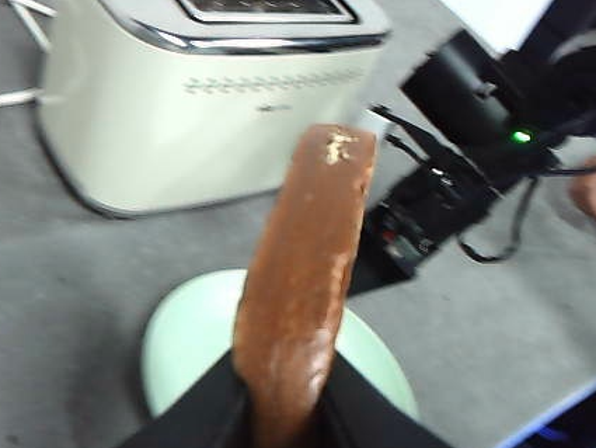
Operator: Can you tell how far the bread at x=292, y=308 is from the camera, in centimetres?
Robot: 10 centimetres
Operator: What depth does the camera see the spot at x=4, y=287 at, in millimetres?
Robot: 436 millimetres
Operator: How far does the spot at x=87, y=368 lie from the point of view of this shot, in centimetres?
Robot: 42 centimetres
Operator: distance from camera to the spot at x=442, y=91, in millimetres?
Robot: 467 millimetres
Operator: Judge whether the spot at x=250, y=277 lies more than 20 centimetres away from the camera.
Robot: nope
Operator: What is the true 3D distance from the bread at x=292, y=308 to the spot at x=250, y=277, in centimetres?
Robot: 1 centimetre
